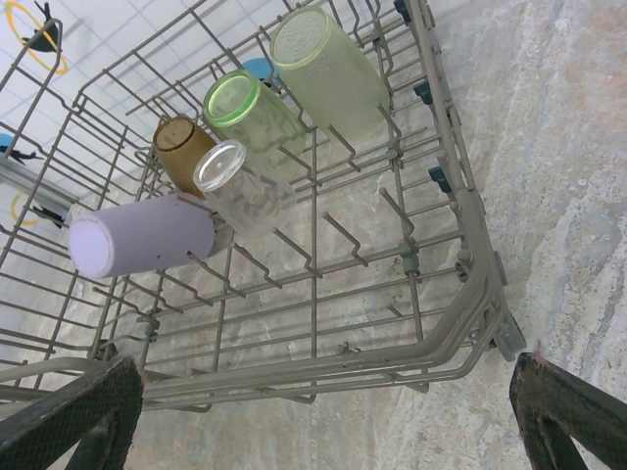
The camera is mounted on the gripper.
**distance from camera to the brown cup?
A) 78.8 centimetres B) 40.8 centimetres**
B) 40.8 centimetres

